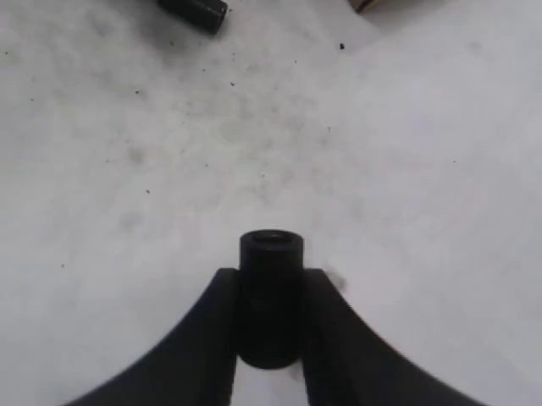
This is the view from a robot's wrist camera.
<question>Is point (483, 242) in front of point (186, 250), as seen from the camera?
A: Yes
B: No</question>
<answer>B</answer>
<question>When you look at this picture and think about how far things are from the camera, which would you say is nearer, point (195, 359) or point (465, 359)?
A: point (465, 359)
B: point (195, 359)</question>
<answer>B</answer>
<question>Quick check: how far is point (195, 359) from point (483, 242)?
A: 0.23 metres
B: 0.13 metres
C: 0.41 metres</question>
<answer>A</answer>
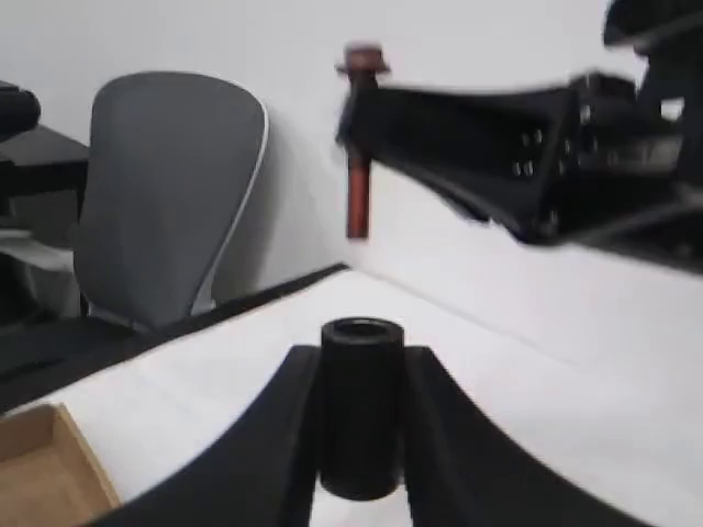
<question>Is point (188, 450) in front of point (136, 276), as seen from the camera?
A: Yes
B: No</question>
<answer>A</answer>
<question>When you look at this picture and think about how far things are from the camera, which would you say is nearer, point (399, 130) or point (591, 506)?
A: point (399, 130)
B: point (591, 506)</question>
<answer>B</answer>
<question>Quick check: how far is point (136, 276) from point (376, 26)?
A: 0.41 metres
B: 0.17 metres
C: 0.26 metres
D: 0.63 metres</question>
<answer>D</answer>
